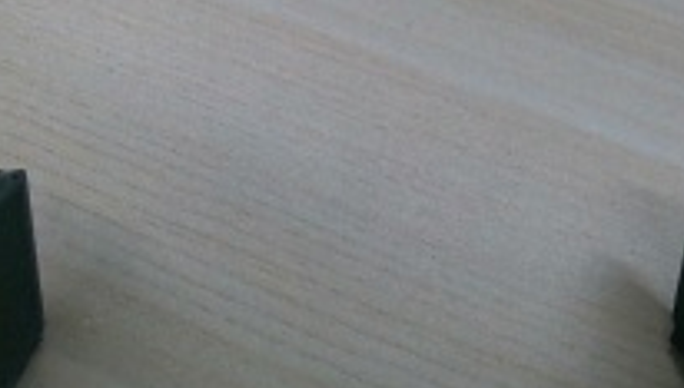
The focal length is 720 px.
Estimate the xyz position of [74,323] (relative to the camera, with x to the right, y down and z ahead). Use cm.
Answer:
(-3.7, 1.8, 9.9)

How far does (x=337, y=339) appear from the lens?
100mm

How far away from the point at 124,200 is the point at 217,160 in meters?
0.01

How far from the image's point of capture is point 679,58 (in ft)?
0.41

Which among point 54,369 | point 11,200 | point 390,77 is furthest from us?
point 390,77

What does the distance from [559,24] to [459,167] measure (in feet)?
0.11

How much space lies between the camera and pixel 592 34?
12.5cm

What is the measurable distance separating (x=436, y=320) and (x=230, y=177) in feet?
0.12

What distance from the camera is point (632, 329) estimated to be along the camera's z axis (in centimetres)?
10.4

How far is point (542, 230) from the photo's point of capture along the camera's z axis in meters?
0.11

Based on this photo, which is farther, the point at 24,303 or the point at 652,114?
the point at 652,114

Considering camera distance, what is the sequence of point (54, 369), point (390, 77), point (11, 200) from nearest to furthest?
point (11, 200) < point (54, 369) < point (390, 77)

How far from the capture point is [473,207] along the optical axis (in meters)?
0.11

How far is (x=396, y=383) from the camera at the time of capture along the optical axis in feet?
0.32

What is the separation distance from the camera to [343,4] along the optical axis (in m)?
0.12

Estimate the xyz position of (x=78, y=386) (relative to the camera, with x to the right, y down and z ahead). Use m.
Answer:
(-0.035, 0.026, 0.095)

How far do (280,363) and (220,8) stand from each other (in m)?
0.06

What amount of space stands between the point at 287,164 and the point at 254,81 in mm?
16

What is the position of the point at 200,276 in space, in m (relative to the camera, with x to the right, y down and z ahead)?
(-0.020, 0.012, 0.103)

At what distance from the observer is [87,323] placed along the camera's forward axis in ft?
0.32

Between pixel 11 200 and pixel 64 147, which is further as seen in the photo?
pixel 64 147

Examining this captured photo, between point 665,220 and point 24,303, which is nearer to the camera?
point 24,303

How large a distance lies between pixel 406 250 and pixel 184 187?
35mm
